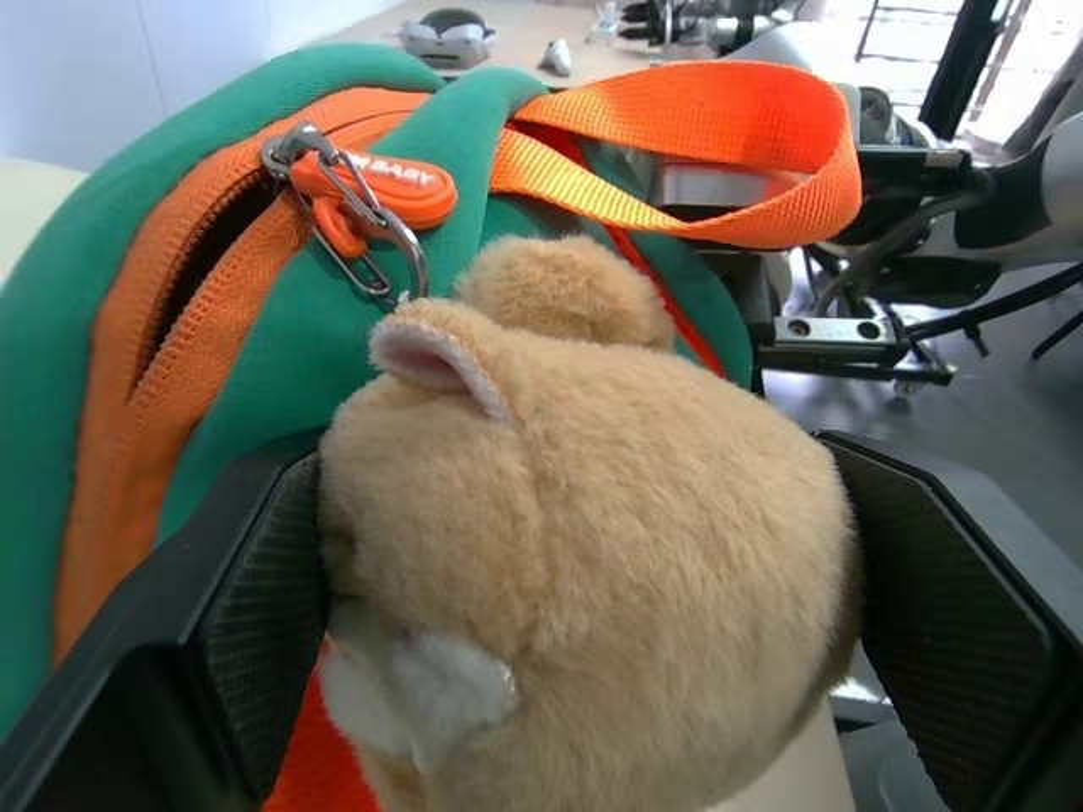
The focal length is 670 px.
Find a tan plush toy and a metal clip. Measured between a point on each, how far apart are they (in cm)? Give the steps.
Tan plush toy: at (593, 550), depth ≈ 6.7 cm
Metal clip: at (374, 219), depth ≈ 10.0 cm
Gap across the image ≈ 5.3 cm
Depth gap = 10.0 - 6.7 = 3.3 cm
Straight-line distance = √(gap across the image² + depth gap²) = √(5.3² + 3.3²) = 6.2 cm
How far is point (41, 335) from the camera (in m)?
0.099
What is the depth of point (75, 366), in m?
0.099
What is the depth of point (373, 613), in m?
0.076
